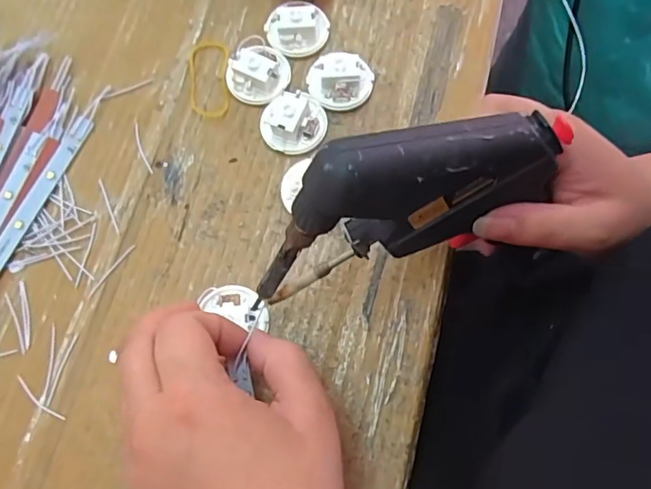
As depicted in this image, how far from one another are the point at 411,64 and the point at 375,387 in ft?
0.635

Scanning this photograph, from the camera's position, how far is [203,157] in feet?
1.032

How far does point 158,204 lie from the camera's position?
30.7 centimetres

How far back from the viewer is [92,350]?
0.285 m

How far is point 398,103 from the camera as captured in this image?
12.58 inches

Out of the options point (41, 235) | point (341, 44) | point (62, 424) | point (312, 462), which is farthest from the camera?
point (341, 44)

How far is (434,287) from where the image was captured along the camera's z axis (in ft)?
0.941

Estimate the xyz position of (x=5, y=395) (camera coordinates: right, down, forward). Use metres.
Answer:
(-0.167, 0.079, 0.281)

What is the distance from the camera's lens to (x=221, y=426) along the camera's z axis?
0.189 metres

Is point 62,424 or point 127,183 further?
point 127,183

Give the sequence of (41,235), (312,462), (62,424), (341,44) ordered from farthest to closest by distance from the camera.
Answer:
(341,44) > (41,235) > (62,424) > (312,462)

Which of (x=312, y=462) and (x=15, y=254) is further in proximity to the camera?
(x=15, y=254)

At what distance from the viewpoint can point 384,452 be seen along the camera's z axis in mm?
264

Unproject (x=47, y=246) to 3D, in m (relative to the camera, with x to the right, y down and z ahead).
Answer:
(-0.156, 0.001, 0.302)

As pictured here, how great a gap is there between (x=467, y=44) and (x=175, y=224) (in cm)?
20.8

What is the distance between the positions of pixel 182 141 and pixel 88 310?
110 millimetres

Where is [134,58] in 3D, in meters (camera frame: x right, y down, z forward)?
(-0.120, -0.117, 0.336)

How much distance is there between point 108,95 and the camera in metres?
0.328

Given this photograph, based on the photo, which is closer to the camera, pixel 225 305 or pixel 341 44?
pixel 225 305

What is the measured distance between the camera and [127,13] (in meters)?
0.348

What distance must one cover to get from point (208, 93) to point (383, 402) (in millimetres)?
207

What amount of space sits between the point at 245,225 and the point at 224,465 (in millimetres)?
146

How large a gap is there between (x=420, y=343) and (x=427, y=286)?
3.1 centimetres
